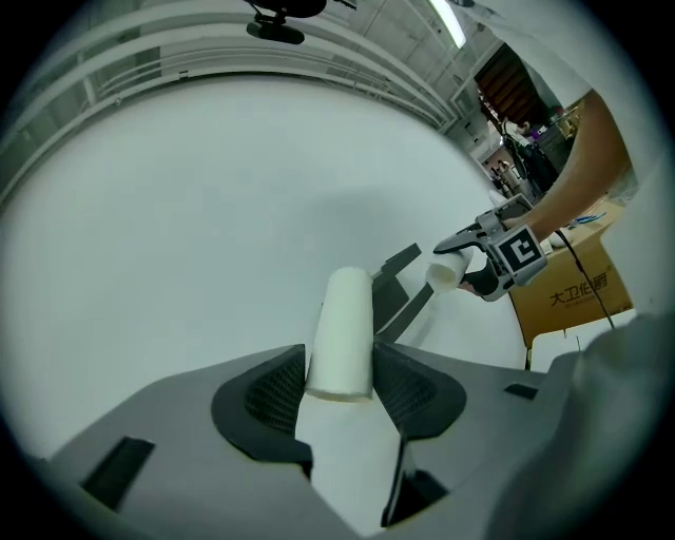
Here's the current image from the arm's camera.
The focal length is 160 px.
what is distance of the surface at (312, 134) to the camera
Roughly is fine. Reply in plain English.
The camera sees the surface at (312, 134) at a depth of 45 cm.

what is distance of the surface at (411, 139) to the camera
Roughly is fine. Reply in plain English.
The camera sees the surface at (411, 139) at a depth of 90 cm.

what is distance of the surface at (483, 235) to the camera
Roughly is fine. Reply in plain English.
The camera sees the surface at (483, 235) at a depth of 23 cm.

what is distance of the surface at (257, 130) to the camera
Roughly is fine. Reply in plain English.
The camera sees the surface at (257, 130) at a depth of 37 cm.

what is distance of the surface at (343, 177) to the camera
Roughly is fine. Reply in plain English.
The camera sees the surface at (343, 177) at a depth of 41 cm.

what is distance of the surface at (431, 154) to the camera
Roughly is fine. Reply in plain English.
The camera sees the surface at (431, 154) at a depth of 95 cm.

